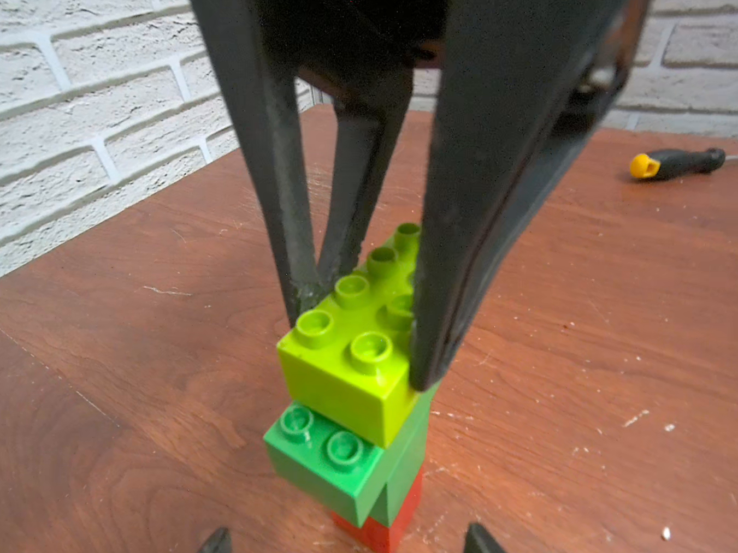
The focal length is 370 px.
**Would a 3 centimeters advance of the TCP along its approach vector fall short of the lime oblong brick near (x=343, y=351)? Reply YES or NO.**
NO

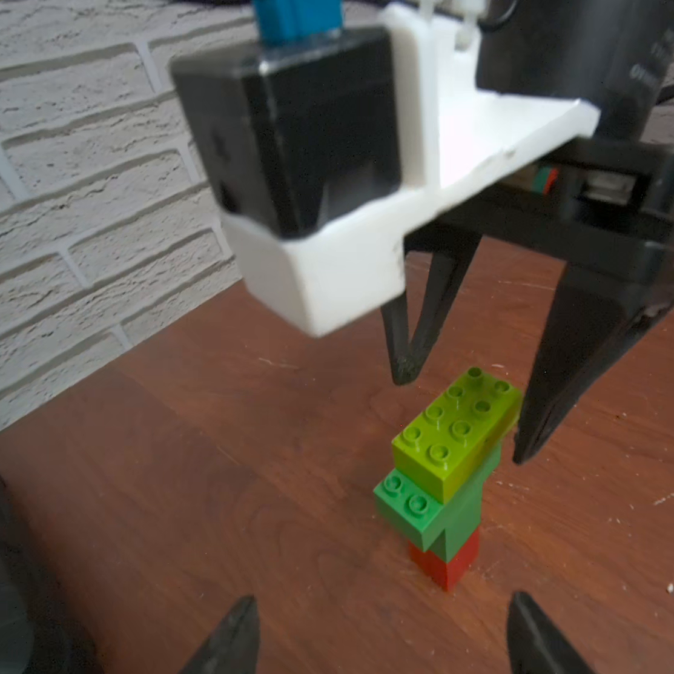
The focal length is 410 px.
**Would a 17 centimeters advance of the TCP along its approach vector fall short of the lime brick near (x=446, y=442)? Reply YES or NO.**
NO

